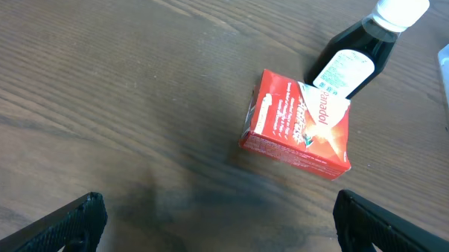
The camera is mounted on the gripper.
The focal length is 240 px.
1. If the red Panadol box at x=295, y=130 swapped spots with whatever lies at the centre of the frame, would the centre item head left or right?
right
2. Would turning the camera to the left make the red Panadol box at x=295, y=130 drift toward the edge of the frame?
yes
